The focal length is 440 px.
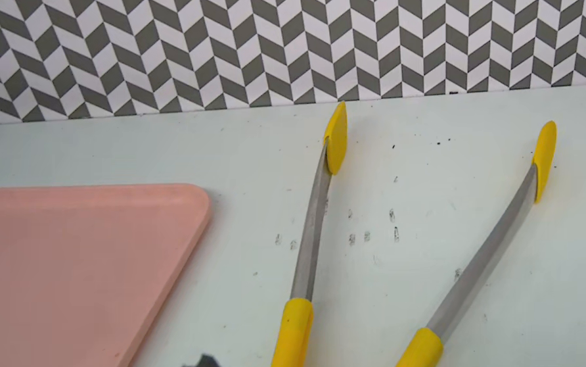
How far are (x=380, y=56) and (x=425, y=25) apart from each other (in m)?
0.057

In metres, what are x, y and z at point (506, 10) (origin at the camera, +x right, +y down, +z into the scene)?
(0.217, -0.163, 0.400)

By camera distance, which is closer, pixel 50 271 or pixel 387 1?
pixel 50 271

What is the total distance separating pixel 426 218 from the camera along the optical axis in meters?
0.310

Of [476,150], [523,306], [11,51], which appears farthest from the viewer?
[11,51]

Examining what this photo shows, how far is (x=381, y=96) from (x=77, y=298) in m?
0.321

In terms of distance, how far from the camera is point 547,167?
29.9 cm

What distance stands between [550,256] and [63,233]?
342mm

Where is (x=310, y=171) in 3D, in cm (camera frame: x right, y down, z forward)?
(1.9, -1.0, 38.1)

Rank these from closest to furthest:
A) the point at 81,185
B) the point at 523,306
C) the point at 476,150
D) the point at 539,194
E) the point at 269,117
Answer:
the point at 523,306 → the point at 539,194 → the point at 476,150 → the point at 81,185 → the point at 269,117

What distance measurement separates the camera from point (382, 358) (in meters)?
0.240

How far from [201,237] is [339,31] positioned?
0.776 feet

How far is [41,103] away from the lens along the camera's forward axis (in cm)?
55.3

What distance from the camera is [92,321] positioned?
299 mm

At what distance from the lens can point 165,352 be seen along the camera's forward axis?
10.74 inches

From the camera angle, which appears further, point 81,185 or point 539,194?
point 81,185

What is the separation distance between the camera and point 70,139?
0.490m

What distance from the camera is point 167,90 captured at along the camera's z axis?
1.696 feet

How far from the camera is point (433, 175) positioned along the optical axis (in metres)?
0.347

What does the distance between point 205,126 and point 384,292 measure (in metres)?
0.272

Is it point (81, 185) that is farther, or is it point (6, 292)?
point (81, 185)

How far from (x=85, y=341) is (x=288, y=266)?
4.51 inches

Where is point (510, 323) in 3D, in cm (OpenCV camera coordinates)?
(12.2, 7.3, 23.7)
